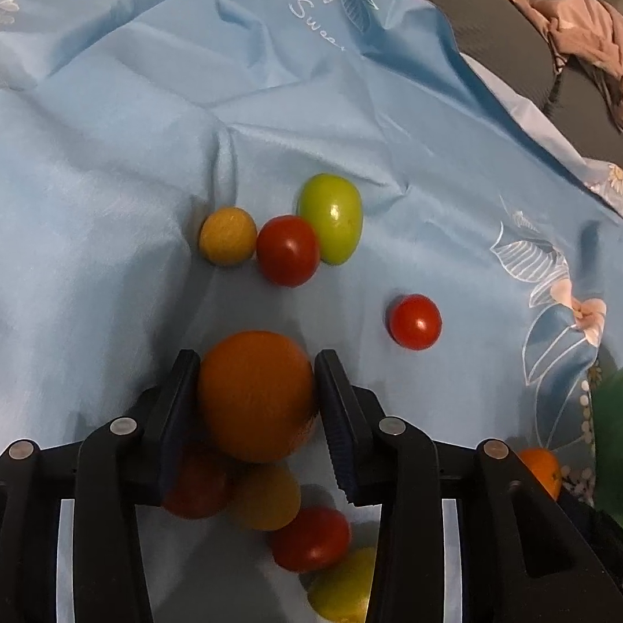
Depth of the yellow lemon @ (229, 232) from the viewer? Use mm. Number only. 147
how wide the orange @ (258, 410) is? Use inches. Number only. 1.4
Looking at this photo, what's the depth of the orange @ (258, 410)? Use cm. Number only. 9.5
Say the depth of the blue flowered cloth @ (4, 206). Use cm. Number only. 13.0
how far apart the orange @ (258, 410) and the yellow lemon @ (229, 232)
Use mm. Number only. 76
